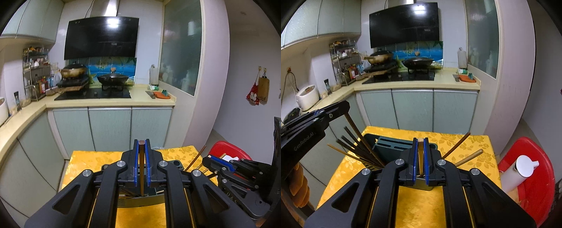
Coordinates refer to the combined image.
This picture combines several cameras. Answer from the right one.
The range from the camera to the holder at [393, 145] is 252 mm.
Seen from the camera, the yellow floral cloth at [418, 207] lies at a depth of 239 mm.
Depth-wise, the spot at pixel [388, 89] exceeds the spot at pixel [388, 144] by 656 mm.
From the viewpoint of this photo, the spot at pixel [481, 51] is 679 mm away.
